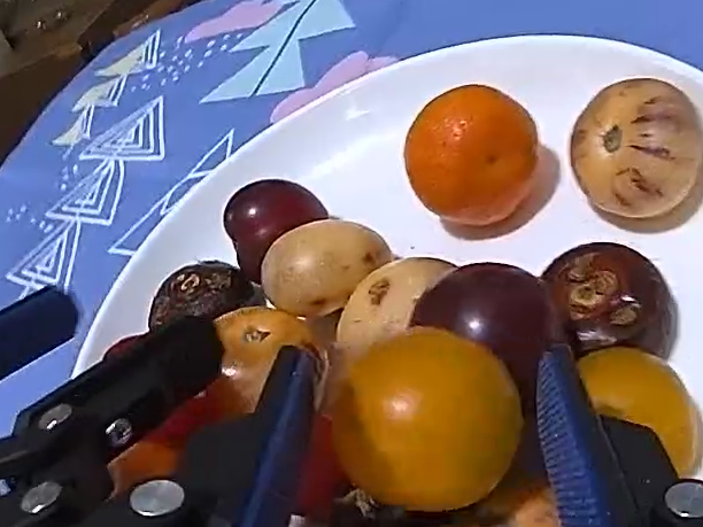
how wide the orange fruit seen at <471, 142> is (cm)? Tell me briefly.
About 4.5 cm across.
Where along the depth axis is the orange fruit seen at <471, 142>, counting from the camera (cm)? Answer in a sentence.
The depth is 22.8 cm.
